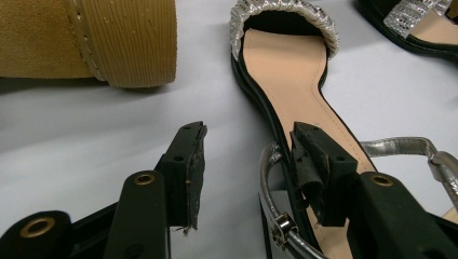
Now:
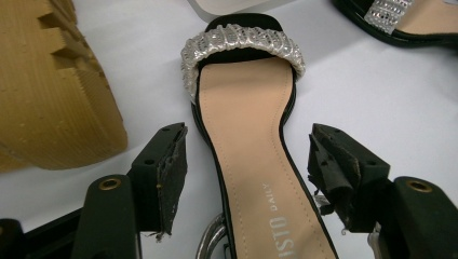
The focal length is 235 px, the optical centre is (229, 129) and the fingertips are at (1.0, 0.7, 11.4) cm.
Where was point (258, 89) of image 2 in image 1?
[296, 57]
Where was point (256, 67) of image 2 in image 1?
[293, 40]
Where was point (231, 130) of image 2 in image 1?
[275, 82]
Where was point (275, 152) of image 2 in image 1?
[320, 105]
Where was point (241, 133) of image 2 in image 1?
[285, 86]
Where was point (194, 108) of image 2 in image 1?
[237, 63]
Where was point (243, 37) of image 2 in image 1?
[294, 0]
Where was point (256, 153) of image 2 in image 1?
[302, 102]
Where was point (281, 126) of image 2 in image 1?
[319, 89]
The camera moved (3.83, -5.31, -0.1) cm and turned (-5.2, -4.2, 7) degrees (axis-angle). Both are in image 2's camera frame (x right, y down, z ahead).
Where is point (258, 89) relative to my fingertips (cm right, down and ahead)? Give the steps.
In image 1: (296, 57)
Lens distortion: small
Corrected for the turn = (296, 57) rotated by (5.2, 4.2, -7) degrees = (306, 22)
Parallax in y = 22 - 89 = -67 px
Pixels from centre = 22 - 129 = -107 px
Depth = (focal length × move down - pixels from centre × move ahead) / parallax = (235 × (-5.31) - (-107) × (-0.1)) / (-67) = (-1247.85 - 10.7) / (-67) = -1258.55 / (-67) = 18.8 cm
Right of the camera = (x - centre x) × depth / focal length = (258 - 229) × 18.8 / 235 = 2.3 cm
Down from the camera = (y - centre y) × depth / focal length = (89 - 129) × 18.8 / 235 = -3.2 cm
Offset = (right, down, depth) - fingertips = (2.3, -3.2, 18.8) - (1.0, 0.7, 11.4) = (1.3, -3.9, 7.4) cm
Between the fingers? no
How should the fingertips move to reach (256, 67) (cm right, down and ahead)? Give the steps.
In image 1: (293, 40)
Lens distortion: small
Corrected for the turn = (293, 40) rotated by (5.2, 4.2, -7) degrees = (301, 4)
Parallax in y = 4 - 67 = -63 px
Pixels from centre = 4 - 129 = -125 px
Depth = (focal length × move down - pixels from centre × move ahead) / parallax = (235 × (-5.31) - (-125) × (-0.1)) / (-63) = (-1247.85 - 12.5) / (-63) = -1260.35 / (-63) = 20.0 cm
Right of the camera = (x - centre x) × depth / focal length = (256 - 229) × 20.0 / 235 = 2.3 cm
Down from the camera = (y - centre y) × depth / focal length = (67 - 129) × 20.0 / 235 = -5.3 cm
Offset = (right, down, depth) - fingertips = (2.3, -5.3, 20.0) - (1.0, 0.7, 11.4) = (1.3, -6.0, 8.6) cm
Between the fingers? no
